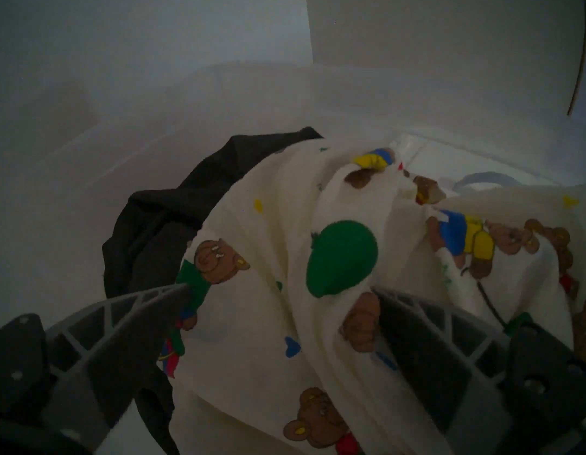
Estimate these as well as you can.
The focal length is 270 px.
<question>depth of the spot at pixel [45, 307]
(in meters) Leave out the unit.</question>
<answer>0.349</answer>
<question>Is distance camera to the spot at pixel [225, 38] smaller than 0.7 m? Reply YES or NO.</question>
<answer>YES</answer>
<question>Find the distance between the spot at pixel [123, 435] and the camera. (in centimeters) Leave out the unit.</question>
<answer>23.7</answer>
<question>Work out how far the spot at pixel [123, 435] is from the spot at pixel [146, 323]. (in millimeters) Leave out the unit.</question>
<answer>286</answer>
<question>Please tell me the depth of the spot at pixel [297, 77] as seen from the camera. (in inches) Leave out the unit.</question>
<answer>22.8</answer>
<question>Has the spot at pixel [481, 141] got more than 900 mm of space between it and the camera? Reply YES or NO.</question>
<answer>NO</answer>
